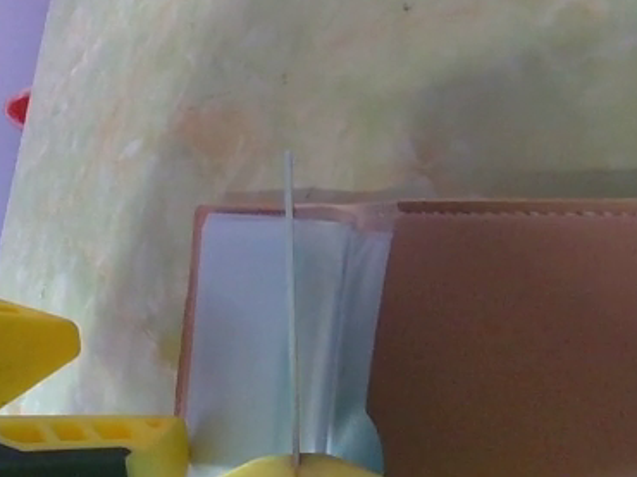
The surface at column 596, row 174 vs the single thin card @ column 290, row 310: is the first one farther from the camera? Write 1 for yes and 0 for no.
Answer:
0
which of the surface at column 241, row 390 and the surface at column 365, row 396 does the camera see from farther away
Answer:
The surface at column 241, row 390.
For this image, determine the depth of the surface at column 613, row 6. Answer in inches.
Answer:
Approx. 4.5 inches.
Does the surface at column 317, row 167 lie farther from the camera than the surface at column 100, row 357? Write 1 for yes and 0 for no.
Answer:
0
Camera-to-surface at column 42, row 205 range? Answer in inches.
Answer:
Approx. 17.5 inches.
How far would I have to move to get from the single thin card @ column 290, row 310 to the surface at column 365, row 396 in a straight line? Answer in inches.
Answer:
Approx. 1.1 inches.
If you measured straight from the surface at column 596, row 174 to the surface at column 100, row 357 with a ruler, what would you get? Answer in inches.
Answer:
Approx. 9.6 inches.
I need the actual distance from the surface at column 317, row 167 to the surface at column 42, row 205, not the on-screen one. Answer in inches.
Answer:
Approx. 12.8 inches.
